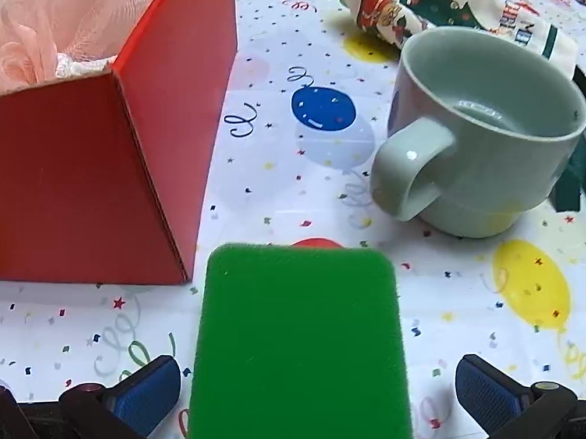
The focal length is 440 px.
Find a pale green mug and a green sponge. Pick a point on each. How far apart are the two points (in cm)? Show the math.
Pale green mug: pixel (480, 147), depth: about 14.8 cm
Green sponge: pixel (301, 363), depth: about 13.2 cm
Gap across the image: about 9.7 cm
Depth gap = 14.8 - 13.2 = 1.6 cm
Distance = sqrt(gap across the image^2 + depth gap^2) = sqrt(9.7^2 + 1.6^2) = 9.8 cm
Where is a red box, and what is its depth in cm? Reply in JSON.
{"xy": [32, 182], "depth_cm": 12.3}
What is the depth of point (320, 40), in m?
0.313
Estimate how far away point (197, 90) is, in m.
0.189
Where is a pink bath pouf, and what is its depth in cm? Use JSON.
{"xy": [32, 25], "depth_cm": 13.6}
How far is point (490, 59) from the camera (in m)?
0.195
